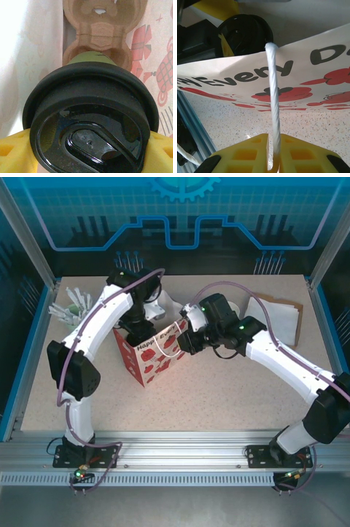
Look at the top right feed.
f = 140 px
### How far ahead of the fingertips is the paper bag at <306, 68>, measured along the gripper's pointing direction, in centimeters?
around 1.0 cm

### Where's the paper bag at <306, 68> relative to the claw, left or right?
right

